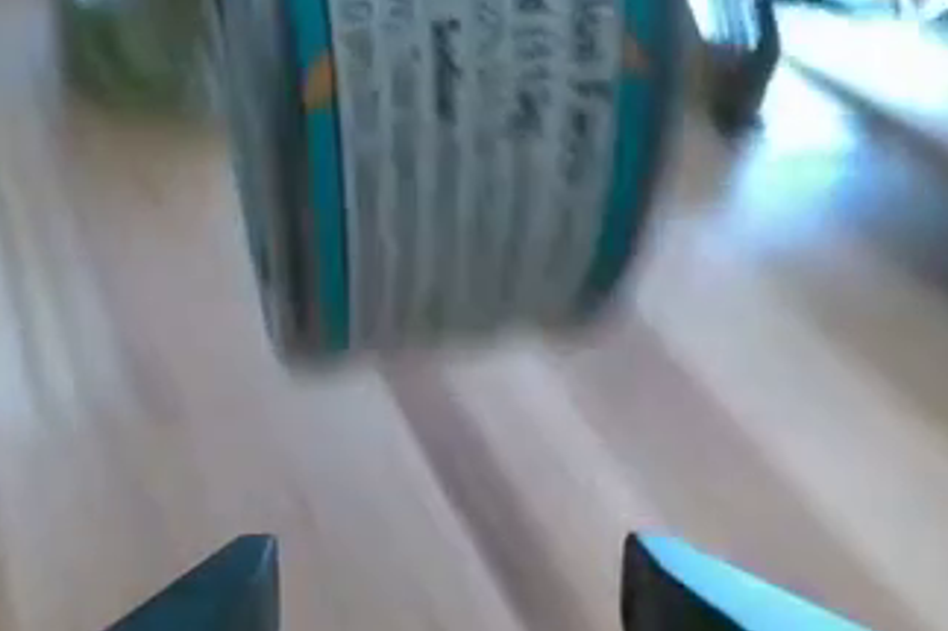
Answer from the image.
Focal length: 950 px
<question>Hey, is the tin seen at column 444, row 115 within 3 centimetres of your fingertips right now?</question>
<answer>nope</answer>
